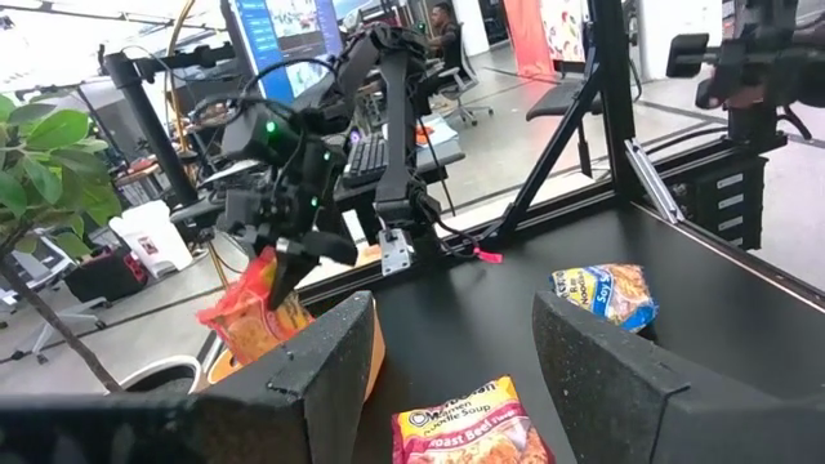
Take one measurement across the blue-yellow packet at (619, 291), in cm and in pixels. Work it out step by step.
Real size: about 10.8 cm
Opposite edges: (573, 268), (657, 310)
Size in pixels = sqrt((657 - 573)^2 + (310 - 268)^2) = 94 px
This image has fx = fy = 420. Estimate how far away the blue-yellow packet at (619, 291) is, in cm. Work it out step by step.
Distance = focal length * real size / size in pixels = 420 * 10.8 / 94 = 48.3 cm
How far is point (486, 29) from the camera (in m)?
5.433
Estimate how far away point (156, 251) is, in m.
3.579
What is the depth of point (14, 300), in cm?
284.6
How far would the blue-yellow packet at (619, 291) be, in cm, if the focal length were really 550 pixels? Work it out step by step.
Distance = focal length * real size / size in pixels = 550 * 10.8 / 94 = 63.2 cm
